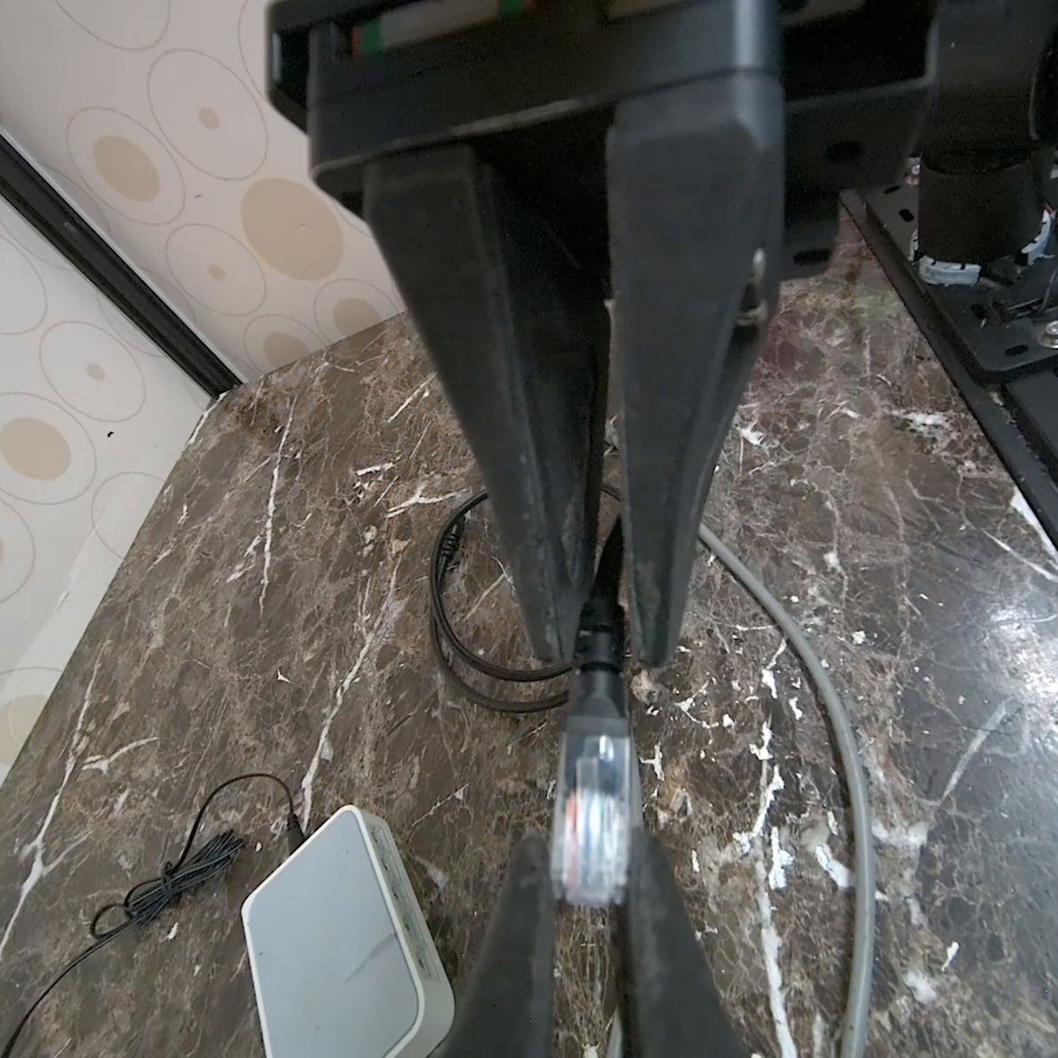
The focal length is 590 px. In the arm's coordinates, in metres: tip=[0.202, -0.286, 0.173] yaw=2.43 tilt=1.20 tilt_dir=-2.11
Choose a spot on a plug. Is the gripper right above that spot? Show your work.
Plug: at (592, 805)
Spot straight below the gripper: (768, 971)
Offset right in the picture ≈ 0.005 m (as if seen from straight overhead; perspective puts the point's pixel left of the landing spot)
Offset up in the picture ≈ 0.006 m
Picture right, in the arm's axes = (cos(yaw), sin(yaw)) = (cos(2.43), sin(2.43)) = (-0.757, 0.653)
Picture up, in the arm's axes = (-sin(yaw), cos(yaw)) = (-0.653, -0.757)
Move = offset right × picture right + offset up × picture up = 0.005 × (-0.757, 0.653) + 0.006 × (-0.653, -0.757) = (-0.008, -0.001) m
New position = tip + move = (0.202, -0.286) + (-0.008, -0.001) = (0.194, -0.287) m
Distance to move = √((-0.008)² + (-0.001)²) = 0.008 m
Lined up (within 0.02 m)? 0.008 < 0.02, so yes
